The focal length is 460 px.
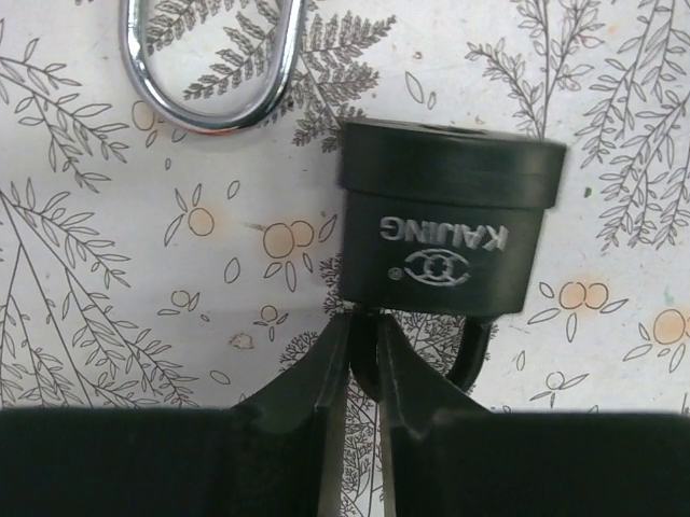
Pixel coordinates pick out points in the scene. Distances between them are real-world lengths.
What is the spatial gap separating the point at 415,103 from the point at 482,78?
2.0 cm

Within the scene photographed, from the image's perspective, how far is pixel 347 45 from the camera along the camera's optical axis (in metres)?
0.13

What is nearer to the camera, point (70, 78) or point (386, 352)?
point (386, 352)

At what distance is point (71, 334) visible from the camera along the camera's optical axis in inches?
6.14

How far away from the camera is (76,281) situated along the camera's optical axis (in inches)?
5.93

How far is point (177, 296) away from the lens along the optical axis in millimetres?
151

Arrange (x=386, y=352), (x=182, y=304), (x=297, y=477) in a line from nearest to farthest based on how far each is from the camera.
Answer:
(x=297, y=477)
(x=386, y=352)
(x=182, y=304)

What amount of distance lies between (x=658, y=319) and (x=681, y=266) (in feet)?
0.06

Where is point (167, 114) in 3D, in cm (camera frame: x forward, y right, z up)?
(13.2, -4.9, 4.0)

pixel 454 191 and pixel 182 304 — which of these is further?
pixel 182 304

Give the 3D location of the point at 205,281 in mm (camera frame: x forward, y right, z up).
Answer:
(149, -44, -7)

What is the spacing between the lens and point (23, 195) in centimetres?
14.3

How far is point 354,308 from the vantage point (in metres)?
0.14

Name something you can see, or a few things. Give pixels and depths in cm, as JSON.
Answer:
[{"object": "black padlock", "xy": [446, 215], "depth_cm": 11.2}]

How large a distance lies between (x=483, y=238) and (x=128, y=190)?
10.4cm

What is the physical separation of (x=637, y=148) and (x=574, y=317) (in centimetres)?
5.6

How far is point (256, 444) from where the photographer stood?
0.04 metres

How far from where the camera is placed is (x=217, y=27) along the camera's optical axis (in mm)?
128
